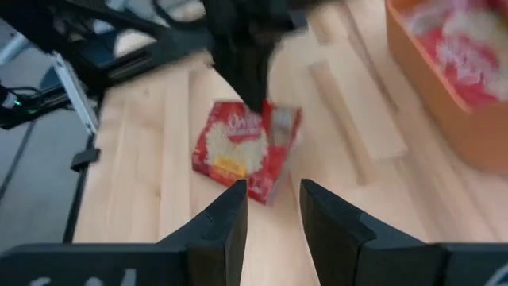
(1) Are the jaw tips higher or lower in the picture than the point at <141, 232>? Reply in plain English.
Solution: In the picture, the jaw tips appear higher than the point at <141, 232>.
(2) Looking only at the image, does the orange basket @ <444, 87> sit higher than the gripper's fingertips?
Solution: Yes.
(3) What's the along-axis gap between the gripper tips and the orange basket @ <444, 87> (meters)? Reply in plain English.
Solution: Projected onto the approach axis, the distance from the fingertips to the orange basket @ <444, 87> comes to 0.135 meters.
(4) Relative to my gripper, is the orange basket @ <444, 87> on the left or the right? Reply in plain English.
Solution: Compared with the jaws, the orange basket @ <444, 87> is off to the right.
